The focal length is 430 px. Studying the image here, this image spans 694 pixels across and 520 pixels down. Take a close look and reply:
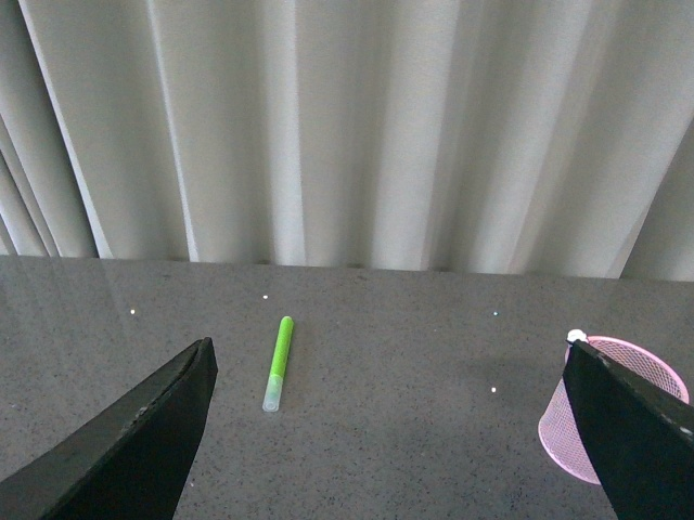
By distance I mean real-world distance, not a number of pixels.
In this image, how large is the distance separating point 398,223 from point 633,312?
0.352m

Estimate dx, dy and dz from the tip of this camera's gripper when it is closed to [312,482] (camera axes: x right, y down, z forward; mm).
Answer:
(-38, 164, 266)

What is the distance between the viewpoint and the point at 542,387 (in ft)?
1.550

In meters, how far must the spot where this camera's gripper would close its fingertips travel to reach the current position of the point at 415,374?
0.397

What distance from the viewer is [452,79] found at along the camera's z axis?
1.674 ft

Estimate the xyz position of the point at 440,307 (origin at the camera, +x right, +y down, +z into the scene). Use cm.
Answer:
(12.7, 5.6, 58.7)

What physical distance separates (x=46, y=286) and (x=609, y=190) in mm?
797

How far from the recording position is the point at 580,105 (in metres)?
0.555

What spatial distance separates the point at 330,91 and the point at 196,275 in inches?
12.43

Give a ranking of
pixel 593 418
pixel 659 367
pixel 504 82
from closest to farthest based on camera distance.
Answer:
1. pixel 593 418
2. pixel 659 367
3. pixel 504 82

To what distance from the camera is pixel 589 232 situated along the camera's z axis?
2.135 feet

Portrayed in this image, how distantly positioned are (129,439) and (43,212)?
26.26 inches

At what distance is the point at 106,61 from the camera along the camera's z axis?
0.513 meters

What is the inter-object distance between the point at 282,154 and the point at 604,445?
536mm

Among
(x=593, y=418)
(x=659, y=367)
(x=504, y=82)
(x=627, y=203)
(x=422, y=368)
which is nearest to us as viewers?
(x=593, y=418)

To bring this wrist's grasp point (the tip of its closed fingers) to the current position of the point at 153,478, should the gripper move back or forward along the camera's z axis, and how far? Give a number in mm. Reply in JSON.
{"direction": "back", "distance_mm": 27}

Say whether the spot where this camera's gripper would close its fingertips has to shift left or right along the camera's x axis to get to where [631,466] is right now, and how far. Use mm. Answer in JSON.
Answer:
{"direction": "right", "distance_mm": 44}

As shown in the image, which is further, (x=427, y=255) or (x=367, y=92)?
(x=427, y=255)

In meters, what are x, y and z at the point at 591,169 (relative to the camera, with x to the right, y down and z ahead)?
(0.346, -0.137, 0.607)

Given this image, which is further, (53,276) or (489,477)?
(53,276)

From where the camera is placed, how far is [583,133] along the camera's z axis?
0.588 metres

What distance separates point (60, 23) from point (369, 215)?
0.433 metres

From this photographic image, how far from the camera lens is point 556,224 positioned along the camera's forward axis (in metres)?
0.666

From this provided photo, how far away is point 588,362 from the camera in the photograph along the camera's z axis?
9.2 cm

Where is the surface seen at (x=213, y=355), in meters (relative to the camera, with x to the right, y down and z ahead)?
(-0.031, 0.021, 0.101)

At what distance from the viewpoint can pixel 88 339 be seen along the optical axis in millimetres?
503
